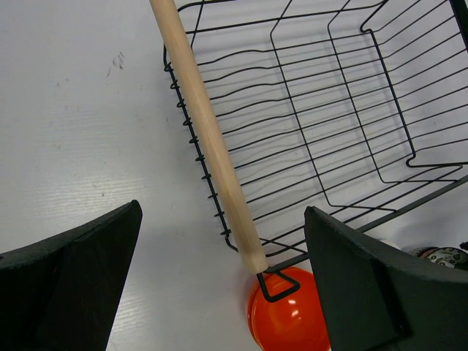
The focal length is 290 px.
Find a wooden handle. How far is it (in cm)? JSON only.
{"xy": [229, 193], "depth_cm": 21.5}
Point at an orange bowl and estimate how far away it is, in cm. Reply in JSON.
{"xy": [289, 323], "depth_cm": 38.9}
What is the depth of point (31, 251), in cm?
8.4
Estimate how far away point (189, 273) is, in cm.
39.0
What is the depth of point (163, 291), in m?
0.38
